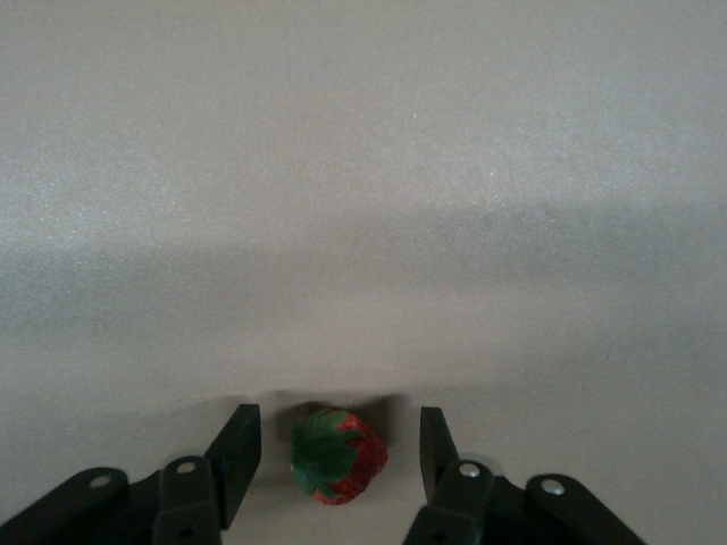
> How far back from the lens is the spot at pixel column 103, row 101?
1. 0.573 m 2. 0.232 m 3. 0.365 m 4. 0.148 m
4.
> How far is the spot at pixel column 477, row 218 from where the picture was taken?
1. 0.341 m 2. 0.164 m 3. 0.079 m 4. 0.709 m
2.
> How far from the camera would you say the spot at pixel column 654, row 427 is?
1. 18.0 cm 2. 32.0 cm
1.
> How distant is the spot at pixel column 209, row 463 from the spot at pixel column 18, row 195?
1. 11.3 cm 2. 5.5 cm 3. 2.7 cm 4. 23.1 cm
1.
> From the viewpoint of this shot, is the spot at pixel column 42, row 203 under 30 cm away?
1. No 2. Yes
2.
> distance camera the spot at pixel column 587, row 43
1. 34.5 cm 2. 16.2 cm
2.
